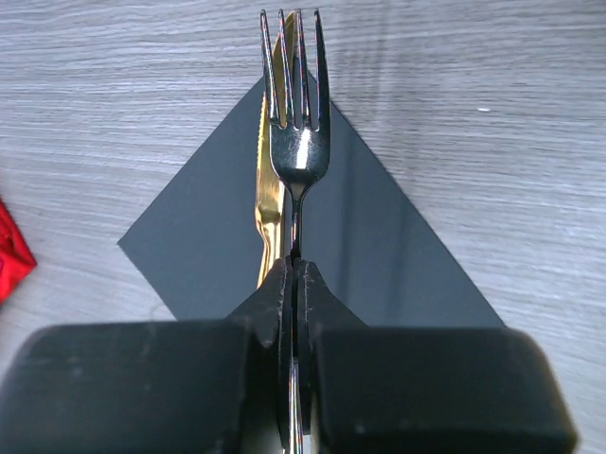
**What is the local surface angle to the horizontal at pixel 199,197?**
Approximately 0°

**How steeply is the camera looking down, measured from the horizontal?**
Approximately 61°

